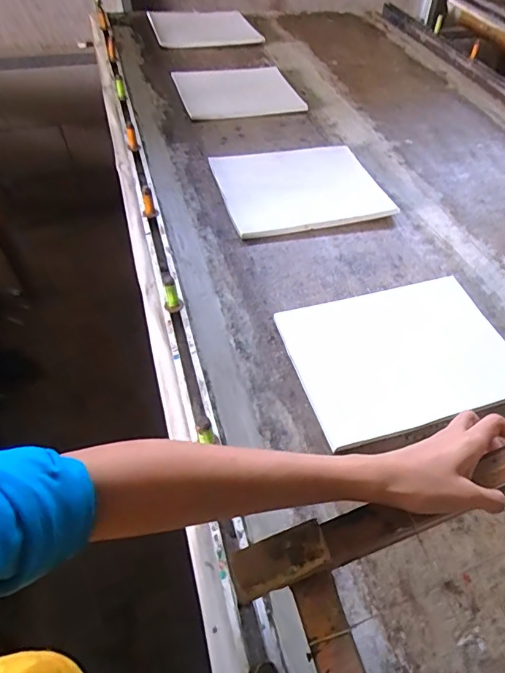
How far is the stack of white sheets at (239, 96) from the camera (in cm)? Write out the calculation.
Endpoints: (179, 97), (294, 90)
True span ≈ 25.5 cm
Span in pixels = √((294 - 179)² + (97 - 90)²) = 115 px
Focal length ≈ 470 px
Distance from the camera = focal length × true span / span in pixels = 470 × 25.5 / 115 = 104.2 cm
